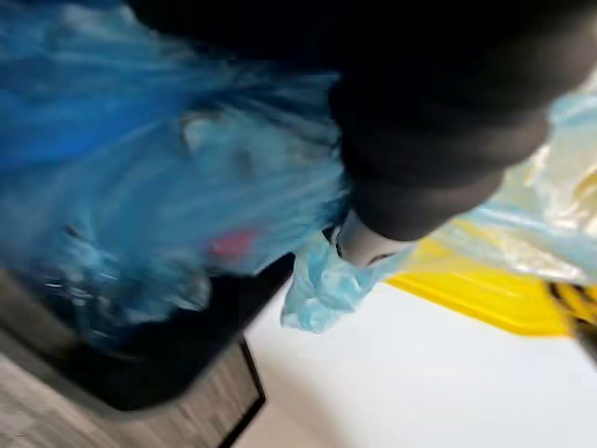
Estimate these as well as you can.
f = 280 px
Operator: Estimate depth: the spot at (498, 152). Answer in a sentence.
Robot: Relative to the camera, the spot at (498, 152) sits at a depth of 4.8 centimeters.
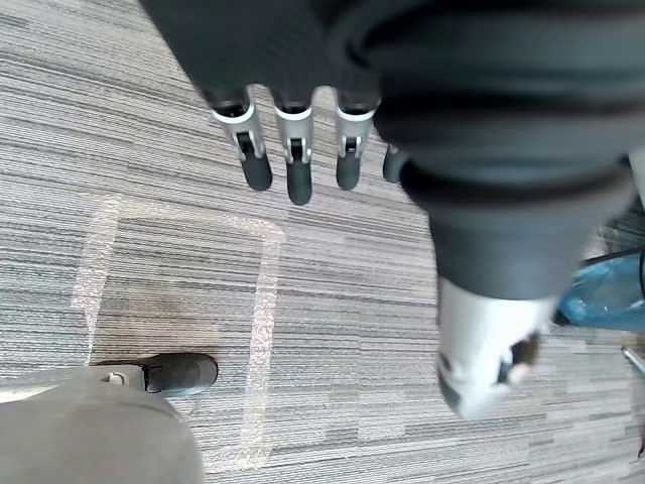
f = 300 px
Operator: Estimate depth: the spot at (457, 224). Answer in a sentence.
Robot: Relative to the camera, the spot at (457, 224) sits at a depth of 5.2 centimeters.
